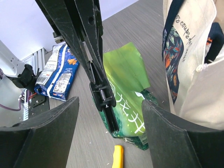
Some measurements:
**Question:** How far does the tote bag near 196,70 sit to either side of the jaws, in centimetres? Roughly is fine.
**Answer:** right 10 cm

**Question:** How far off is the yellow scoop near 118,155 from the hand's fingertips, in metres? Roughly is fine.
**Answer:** 0.27 m

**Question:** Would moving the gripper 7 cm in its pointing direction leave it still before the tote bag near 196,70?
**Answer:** no

